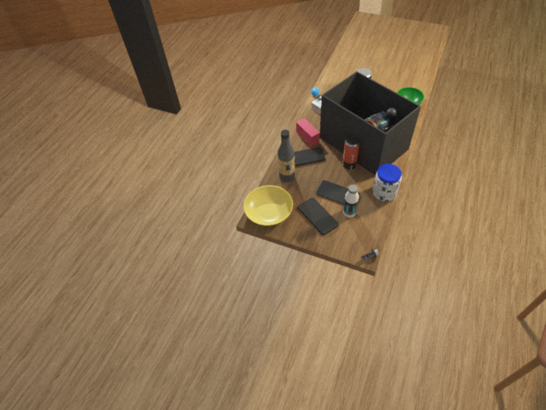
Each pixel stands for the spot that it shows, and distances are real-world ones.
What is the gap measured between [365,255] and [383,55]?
3.769 ft

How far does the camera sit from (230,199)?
2575 mm

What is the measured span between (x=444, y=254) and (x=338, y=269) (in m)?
0.576

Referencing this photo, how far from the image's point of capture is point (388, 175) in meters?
1.465

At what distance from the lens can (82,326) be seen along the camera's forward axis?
214.1cm

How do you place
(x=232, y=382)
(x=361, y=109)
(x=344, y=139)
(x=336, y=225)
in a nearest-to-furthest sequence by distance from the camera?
(x=336, y=225), (x=344, y=139), (x=361, y=109), (x=232, y=382)

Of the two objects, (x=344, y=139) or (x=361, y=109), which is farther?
(x=361, y=109)

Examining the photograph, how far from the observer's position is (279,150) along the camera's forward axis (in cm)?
151.3

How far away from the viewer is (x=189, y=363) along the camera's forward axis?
6.558 feet

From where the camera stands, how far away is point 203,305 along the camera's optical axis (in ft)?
7.128

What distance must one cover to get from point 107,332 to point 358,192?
1.442 meters

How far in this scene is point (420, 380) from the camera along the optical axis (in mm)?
1898

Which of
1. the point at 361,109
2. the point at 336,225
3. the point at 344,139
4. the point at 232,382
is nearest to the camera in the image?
the point at 336,225

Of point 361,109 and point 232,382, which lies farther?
point 232,382

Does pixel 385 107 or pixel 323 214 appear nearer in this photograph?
pixel 323 214

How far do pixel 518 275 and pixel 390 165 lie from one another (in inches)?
47.09

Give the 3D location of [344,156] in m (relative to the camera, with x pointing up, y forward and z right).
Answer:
(0.183, 1.604, 0.271)

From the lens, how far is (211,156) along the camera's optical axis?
280.0 cm

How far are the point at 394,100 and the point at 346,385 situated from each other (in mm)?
1248

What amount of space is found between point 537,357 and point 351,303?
831 millimetres

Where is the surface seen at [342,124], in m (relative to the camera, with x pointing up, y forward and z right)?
(0.301, 1.585, 0.262)

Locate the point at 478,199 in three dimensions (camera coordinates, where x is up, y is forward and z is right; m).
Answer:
(0.034, 2.472, 1.199)

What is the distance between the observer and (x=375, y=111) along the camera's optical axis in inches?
66.79
